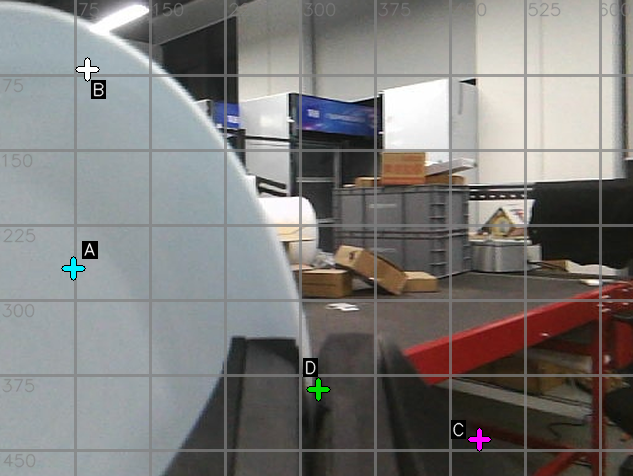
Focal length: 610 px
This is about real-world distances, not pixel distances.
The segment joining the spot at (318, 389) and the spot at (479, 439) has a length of 2.5cm.
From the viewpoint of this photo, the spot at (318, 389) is 9.6cm away.
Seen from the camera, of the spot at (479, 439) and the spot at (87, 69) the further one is the spot at (87, 69).
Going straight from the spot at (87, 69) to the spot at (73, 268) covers 4.9cm.
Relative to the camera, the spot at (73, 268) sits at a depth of 15.3cm.
